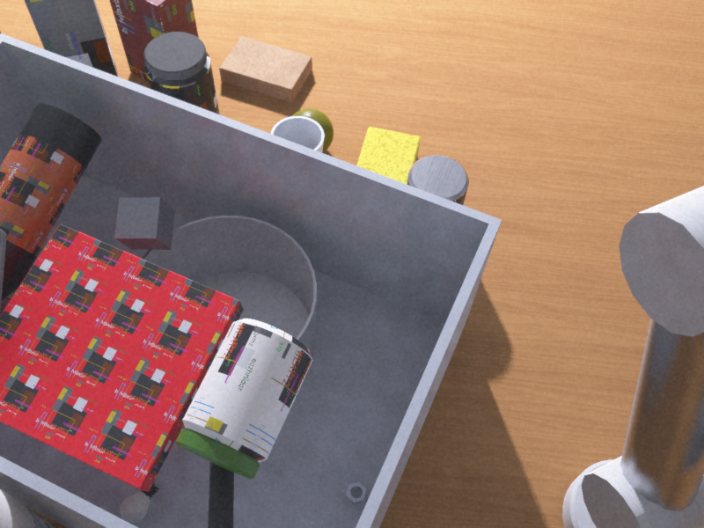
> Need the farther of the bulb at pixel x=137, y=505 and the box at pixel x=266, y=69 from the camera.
box
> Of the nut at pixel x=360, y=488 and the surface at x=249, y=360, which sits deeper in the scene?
nut at pixel x=360, y=488
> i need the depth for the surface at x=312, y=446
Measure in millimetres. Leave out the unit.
791
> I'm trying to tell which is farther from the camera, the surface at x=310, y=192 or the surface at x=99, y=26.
surface at x=99, y=26
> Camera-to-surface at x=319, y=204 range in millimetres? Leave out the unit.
794
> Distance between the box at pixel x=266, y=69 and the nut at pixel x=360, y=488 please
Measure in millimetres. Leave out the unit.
633
